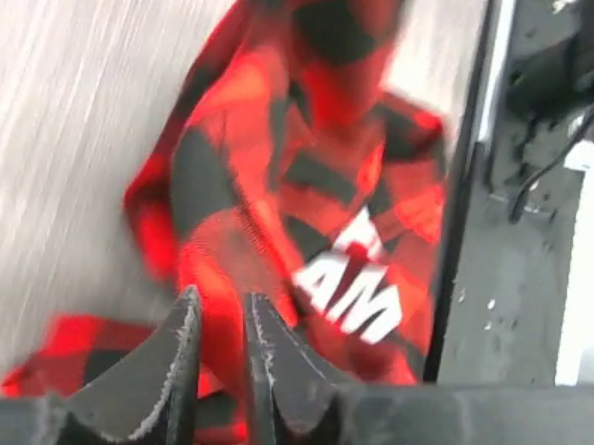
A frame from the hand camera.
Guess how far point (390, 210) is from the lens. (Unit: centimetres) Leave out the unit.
44.2
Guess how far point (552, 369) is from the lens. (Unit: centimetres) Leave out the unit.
50.1
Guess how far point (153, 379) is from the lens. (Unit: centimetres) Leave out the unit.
8.6
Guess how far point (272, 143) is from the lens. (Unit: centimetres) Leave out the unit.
23.3
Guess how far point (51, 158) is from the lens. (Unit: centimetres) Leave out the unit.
38.9
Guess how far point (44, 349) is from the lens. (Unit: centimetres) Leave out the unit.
36.1
